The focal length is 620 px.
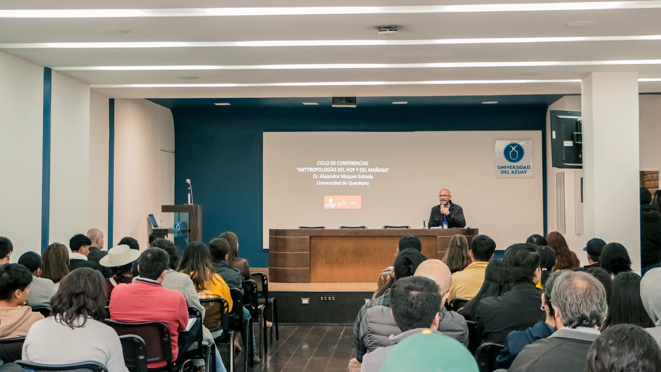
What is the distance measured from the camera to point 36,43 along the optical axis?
6.13m

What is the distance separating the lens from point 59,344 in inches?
106

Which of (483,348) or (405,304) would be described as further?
(483,348)

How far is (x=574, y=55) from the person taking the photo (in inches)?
269

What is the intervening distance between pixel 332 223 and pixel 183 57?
5643mm

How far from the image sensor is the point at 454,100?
35.4 ft

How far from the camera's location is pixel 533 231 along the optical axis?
11.7 meters

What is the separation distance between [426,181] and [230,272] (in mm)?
6951

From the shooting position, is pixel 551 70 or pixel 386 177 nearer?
pixel 551 70

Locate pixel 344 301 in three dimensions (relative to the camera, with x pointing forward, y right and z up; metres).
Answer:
(7.77, 0.17, -1.45)

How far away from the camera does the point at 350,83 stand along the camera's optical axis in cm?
848

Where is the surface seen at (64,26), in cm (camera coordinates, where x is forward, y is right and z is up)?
(550, -237, 142)

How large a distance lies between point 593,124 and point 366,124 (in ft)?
16.1

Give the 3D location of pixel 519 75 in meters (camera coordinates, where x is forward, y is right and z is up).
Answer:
(7.97, 2.42, 1.41)

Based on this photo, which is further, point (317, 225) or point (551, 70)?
point (317, 225)

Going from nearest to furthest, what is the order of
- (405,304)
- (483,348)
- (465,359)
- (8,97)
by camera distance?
1. (465,359)
2. (405,304)
3. (483,348)
4. (8,97)

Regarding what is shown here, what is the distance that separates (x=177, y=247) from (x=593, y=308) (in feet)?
30.3

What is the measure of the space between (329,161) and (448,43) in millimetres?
5794

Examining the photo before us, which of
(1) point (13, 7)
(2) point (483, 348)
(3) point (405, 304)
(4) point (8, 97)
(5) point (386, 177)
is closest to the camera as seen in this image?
(3) point (405, 304)

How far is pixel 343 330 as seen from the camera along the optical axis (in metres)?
7.36

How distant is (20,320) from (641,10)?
5067 mm

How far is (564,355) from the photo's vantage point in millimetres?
2142

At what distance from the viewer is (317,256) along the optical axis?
28.1 ft
